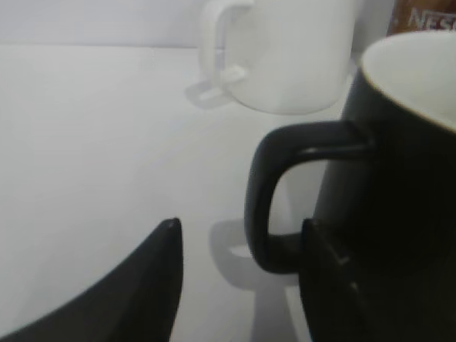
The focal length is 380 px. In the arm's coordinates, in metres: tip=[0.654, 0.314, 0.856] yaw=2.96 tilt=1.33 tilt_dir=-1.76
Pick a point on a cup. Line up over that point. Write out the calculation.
Cup: at (289, 28)
Spot straight below the gripper: (240, 256)
Error right in the image ≈ 0.030 m
Error up in the image ≈ 0.149 m
Image right, in the arm's axes = (cos(yaw), sin(yaw)) = (cos(2.96), sin(2.96)) = (-0.984, 0.181)
Image up, in the arm's axes = (-sin(yaw), cos(yaw)) = (-0.181, -0.984)
Move = error right × image right + error up × image up = 0.030 × (-0.984, 0.181) + 0.149 × (-0.181, -0.984) = (-0.056, -0.141) m
Goal = tip + move = (0.654, 0.314) + (-0.056, -0.141) = (0.598, 0.173) m
Length of the move = √((-0.056)² + (-0.141)²) = 0.152 m
Lined up to begin with (within 0.02 m)? 0.152 ≥ 0.02, so no
